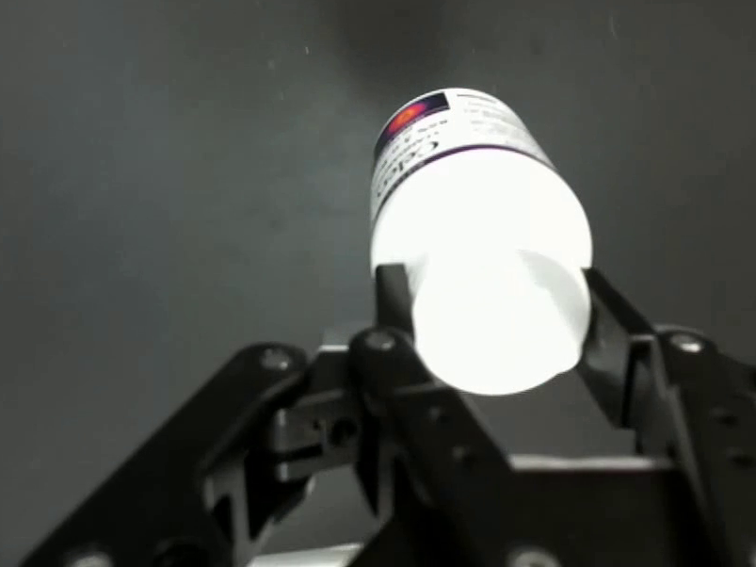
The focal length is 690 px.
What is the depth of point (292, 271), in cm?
37.2
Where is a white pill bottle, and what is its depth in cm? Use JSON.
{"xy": [479, 217], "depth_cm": 15.9}
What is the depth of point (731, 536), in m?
0.073
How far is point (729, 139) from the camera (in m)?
0.371
